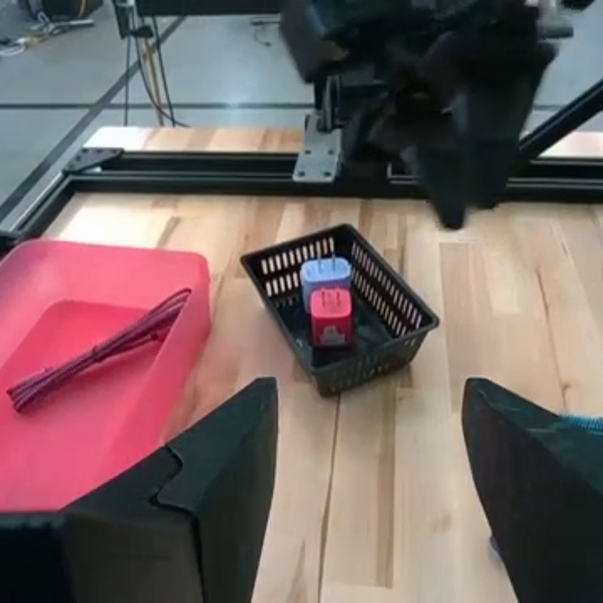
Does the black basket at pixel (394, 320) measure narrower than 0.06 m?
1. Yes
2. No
2
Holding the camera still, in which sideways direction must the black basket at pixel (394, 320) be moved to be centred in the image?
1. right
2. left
2
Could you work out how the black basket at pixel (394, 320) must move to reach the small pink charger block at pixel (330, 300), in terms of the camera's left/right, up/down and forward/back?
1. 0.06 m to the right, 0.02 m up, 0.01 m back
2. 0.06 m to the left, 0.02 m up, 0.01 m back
2
